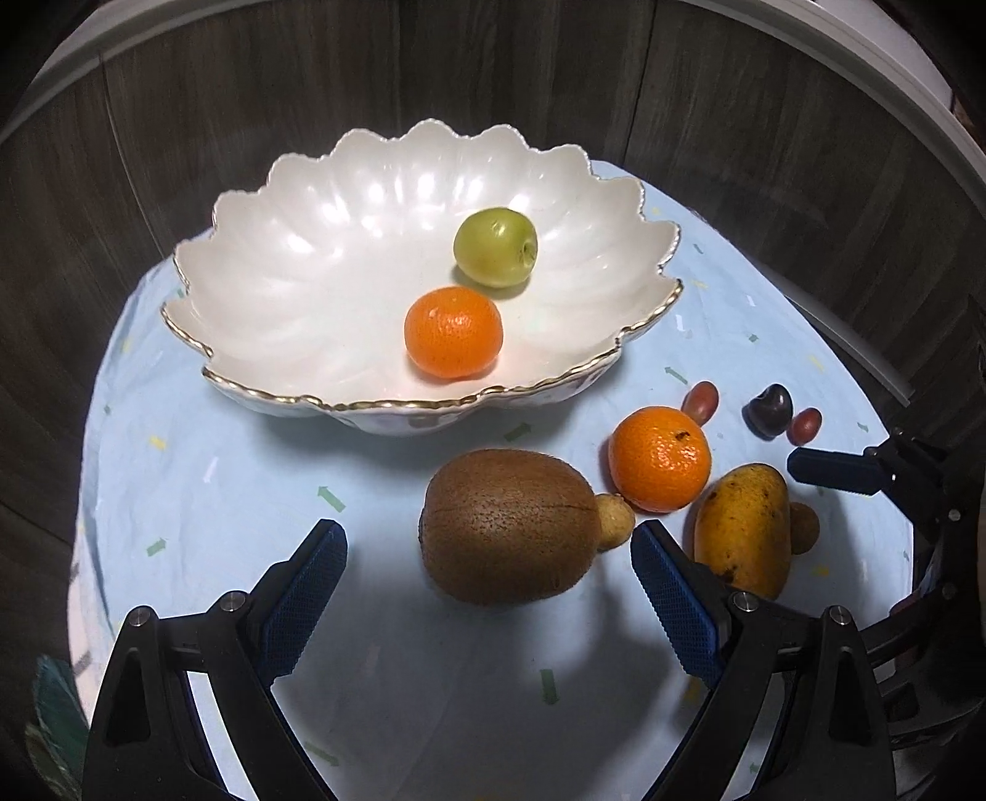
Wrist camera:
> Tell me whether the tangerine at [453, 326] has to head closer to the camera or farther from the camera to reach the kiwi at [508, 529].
Closer.
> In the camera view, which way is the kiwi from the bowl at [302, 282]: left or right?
Right.
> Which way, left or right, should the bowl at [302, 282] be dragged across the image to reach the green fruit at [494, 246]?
Right.
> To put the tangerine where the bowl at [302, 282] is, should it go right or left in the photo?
Left.
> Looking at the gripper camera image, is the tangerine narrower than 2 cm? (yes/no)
No.
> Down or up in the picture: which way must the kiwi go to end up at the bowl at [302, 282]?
Up.
